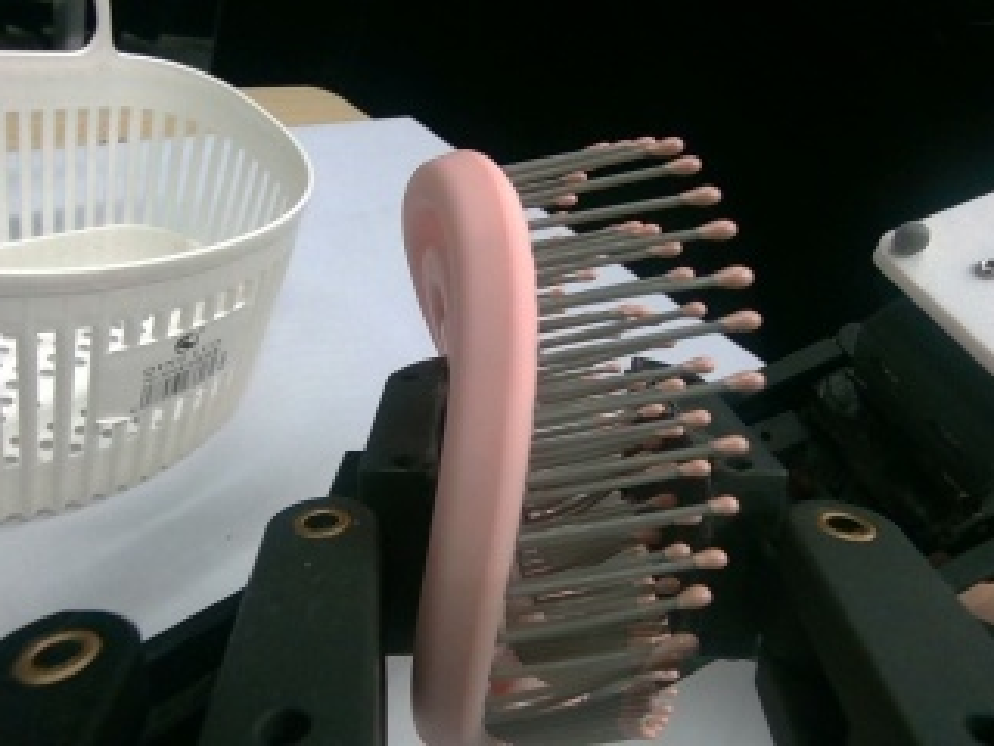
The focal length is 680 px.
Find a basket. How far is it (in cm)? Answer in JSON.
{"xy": [66, 194], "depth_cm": 25.7}
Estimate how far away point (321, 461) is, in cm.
27.4
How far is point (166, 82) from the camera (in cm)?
25.0
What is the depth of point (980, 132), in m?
1.015
